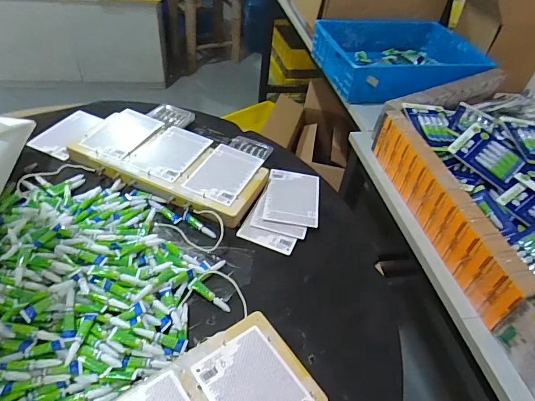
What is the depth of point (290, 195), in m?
0.838
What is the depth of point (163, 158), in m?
0.855
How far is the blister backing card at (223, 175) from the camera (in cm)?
82.4
